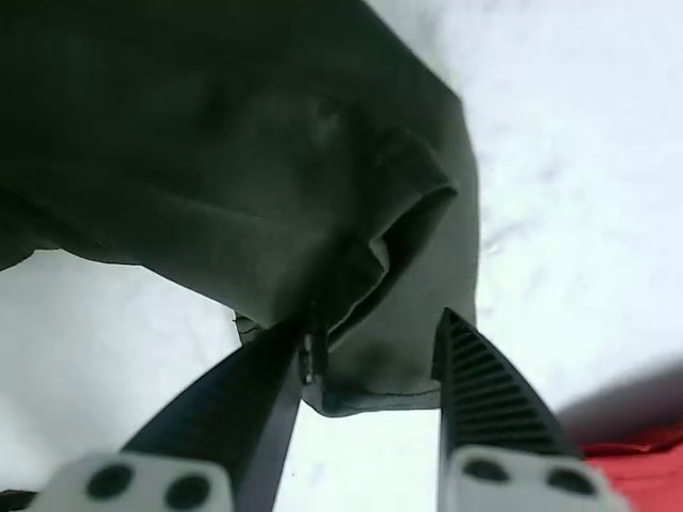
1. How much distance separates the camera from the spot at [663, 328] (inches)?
Roughly 7.8 inches.
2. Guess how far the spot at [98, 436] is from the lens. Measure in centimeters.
Looks like 23.1 centimeters.
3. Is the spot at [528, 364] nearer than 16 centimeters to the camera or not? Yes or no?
no
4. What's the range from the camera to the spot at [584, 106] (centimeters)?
That's 16.2 centimeters.
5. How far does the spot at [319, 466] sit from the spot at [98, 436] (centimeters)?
The distance is about 10.7 centimeters.
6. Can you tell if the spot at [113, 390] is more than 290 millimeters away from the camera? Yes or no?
no
